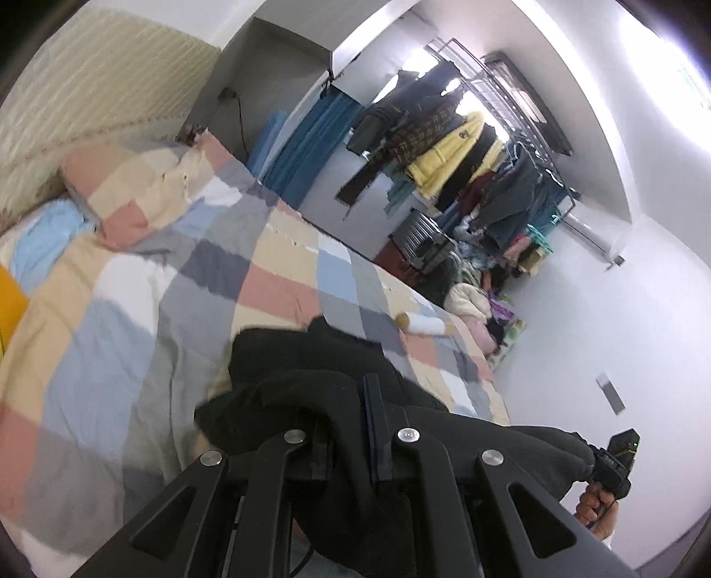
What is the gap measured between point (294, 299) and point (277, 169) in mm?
1837

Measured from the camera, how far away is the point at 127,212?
463mm

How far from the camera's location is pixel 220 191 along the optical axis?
867mm

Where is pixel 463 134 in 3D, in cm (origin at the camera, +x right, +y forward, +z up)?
(66.6, 128.4, 105.0)

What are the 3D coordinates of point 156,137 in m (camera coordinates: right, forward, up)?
(-0.786, 0.724, 0.699)

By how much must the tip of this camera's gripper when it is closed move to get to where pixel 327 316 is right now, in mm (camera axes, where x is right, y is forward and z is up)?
(-71, 672, 19)

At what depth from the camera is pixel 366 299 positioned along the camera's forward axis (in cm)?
102.1

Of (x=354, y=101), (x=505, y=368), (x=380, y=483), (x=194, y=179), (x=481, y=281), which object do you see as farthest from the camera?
(x=481, y=281)

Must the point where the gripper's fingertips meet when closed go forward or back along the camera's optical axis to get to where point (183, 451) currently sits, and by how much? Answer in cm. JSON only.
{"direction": "forward", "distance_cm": 17.7}

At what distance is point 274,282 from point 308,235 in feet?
1.36

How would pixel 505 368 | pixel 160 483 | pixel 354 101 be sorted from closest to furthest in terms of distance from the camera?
pixel 160 483 < pixel 354 101 < pixel 505 368

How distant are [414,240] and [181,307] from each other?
2211 millimetres

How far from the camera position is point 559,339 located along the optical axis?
1.75 m

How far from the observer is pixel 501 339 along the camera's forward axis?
85.55 inches

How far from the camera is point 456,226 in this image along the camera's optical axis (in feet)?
8.26

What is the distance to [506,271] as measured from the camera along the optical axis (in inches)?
92.45

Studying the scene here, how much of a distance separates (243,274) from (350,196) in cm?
123.2

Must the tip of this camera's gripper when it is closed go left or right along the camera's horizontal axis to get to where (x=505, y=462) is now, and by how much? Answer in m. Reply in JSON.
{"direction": "right", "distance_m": 0.045}

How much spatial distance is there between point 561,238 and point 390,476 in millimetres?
2840

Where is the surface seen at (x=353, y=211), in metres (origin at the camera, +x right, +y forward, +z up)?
(0.022, 2.567, 0.970)

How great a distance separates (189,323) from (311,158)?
2101 mm

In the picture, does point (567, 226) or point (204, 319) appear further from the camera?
point (567, 226)

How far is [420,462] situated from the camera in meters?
0.07

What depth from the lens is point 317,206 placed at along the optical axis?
8.169 feet

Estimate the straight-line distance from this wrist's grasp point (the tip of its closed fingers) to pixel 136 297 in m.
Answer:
0.49

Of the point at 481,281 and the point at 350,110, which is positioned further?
the point at 481,281
